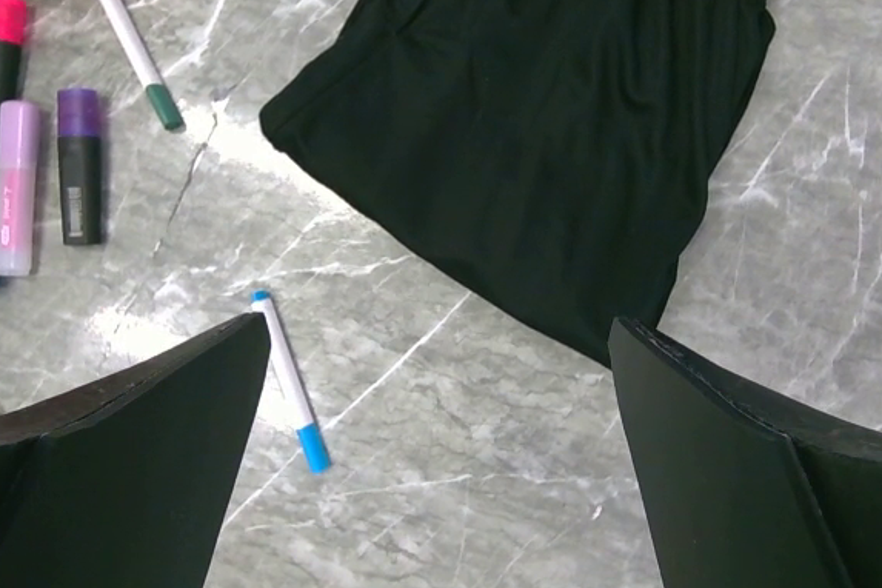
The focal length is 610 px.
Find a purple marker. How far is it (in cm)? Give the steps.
Position in the image: (80, 114)
Opposite edges: (79, 88), (82, 243)
Apparent size = √((82 − 79)² + (243 − 88)²) = 155 px
Actual size ≈ 10.4 cm
Depth = focal length × actual size / apparent size = 610 × 10.4 / 155 = 40.9 cm
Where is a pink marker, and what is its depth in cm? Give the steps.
Position in the image: (19, 114)
Opposite edges: (11, 274), (20, 100)
Apparent size = √((20 − 11)² + (274 − 100)²) = 174 px
Actual size ≈ 11.7 cm
Depth = focal length × actual size / apparent size = 610 × 11.7 / 174 = 41.0 cm
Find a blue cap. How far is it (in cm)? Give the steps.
Position in the image: (313, 445)
Opposite edges: (306, 427), (322, 472)
Apparent size = √((322 − 306)² + (472 − 427)²) = 48 px
Actual size ≈ 3.1 cm
Depth = focal length × actual size / apparent size = 610 × 3.1 / 48 = 39.4 cm
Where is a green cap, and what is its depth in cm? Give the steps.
Position in the image: (162, 103)
Opposite edges: (154, 85), (176, 129)
Apparent size = √((176 − 154)² + (129 − 85)²) = 49 px
Actual size ≈ 3.3 cm
Depth = focal length × actual size / apparent size = 610 × 3.3 / 49 = 41.1 cm
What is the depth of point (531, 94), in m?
0.38
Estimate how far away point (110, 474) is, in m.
0.08
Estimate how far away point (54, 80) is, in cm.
42.1
